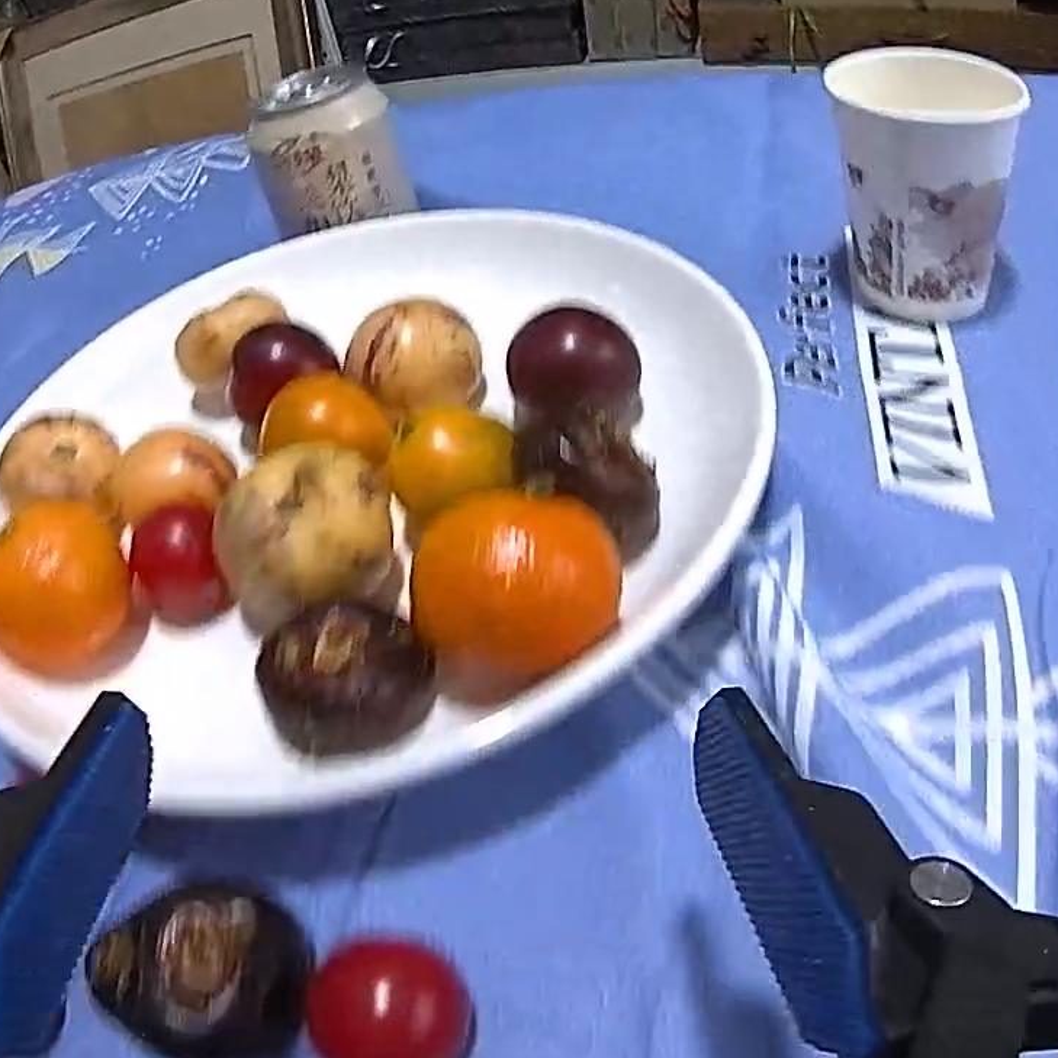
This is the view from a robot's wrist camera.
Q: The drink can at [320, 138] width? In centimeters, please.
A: Around 5.9 centimeters across.
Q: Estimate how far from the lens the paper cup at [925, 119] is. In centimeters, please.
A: Around 22.9 centimeters.
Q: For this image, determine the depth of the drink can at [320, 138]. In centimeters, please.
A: About 34.7 centimeters.
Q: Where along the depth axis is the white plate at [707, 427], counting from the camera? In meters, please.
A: 0.239 meters from the camera.
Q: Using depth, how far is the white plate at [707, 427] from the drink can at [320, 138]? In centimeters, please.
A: Looks like 20.4 centimeters.
